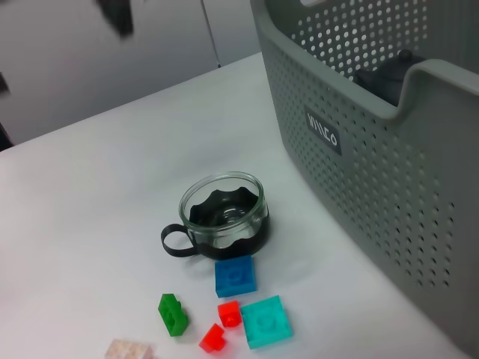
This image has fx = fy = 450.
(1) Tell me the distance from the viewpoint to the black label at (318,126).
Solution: ~34.1 cm.
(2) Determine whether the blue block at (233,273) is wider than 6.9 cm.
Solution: No.
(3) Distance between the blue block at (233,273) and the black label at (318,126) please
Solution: ~13.7 cm.
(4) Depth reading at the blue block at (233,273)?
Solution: ~37.1 cm.
